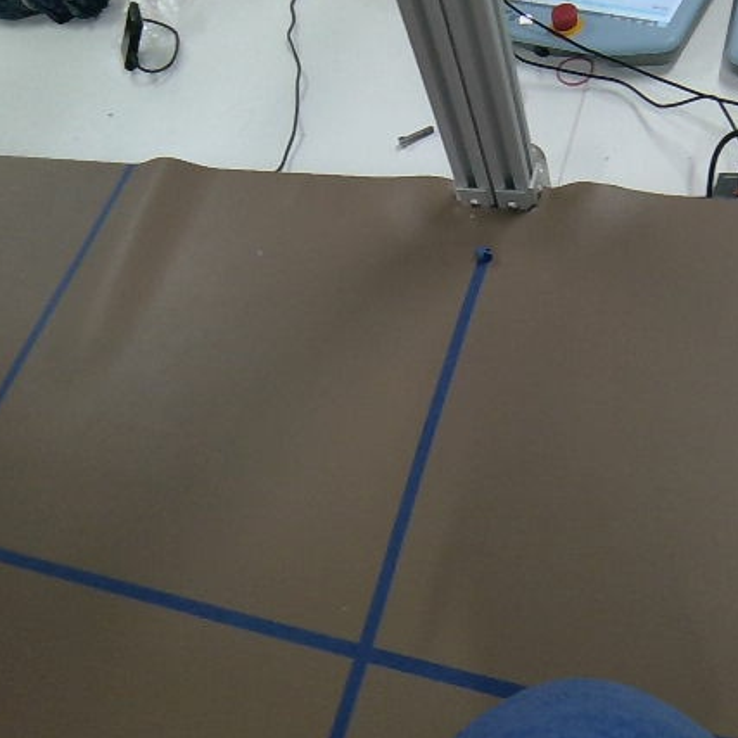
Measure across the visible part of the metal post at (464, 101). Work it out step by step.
Physical size ≈ 6.7 cm
Opposite edges: (433, 111), (519, 84)
Size in pixels = √((519 - 433)² + (111 - 84)²) = 90 px
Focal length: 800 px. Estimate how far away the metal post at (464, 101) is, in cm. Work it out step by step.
Distance from the camera = focal length · physical size / size in pixels = 800 · 6.7 / 90 = 59.6 cm
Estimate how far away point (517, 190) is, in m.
0.65
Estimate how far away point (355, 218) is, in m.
0.71
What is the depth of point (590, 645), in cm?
49.6
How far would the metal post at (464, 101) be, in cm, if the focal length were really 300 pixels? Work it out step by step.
Distance from the camera = focal length · physical size / size in pixels = 300 · 6.7 / 90 = 22.3 cm
